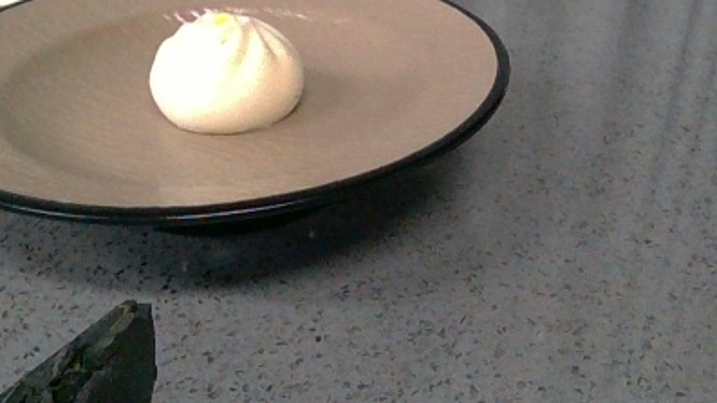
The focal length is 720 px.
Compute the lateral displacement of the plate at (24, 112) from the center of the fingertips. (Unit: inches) left by 5 in
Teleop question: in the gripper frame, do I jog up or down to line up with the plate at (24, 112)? down
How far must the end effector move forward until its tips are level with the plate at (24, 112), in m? 0.16 m
